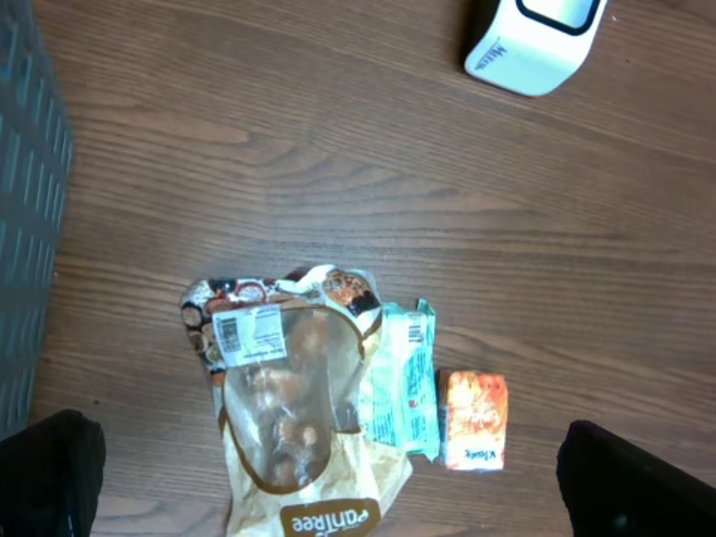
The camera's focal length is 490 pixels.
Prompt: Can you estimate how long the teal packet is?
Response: A ruler laid along the teal packet would read about 10.9 centimetres.

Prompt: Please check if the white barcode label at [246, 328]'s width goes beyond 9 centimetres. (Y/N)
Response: N

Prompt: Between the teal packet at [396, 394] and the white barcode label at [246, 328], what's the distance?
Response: The 3D distance between the teal packet at [396, 394] and the white barcode label at [246, 328] comes to 12.7 centimetres.

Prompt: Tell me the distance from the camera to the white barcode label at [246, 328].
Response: The distance between the lens and the white barcode label at [246, 328] is 34.1 centimetres.

